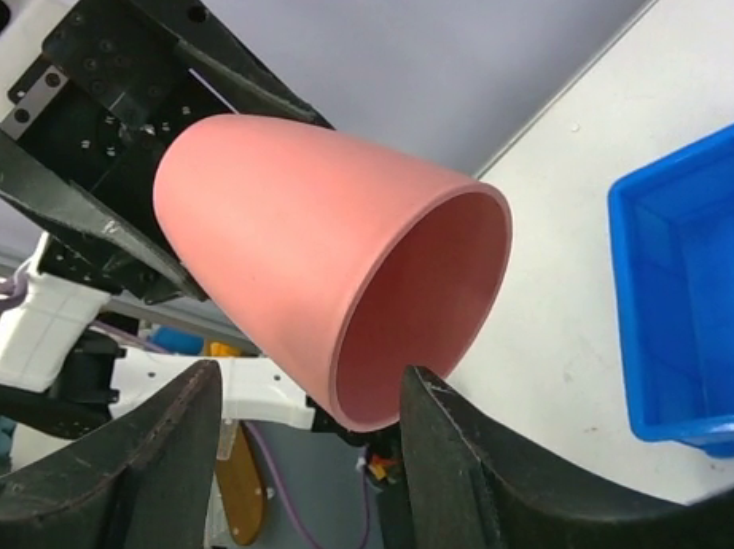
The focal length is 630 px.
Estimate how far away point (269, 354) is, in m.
0.18
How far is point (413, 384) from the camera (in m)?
0.13
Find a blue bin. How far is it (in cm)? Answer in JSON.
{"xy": [715, 252], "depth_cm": 47.3}
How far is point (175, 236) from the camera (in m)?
0.20
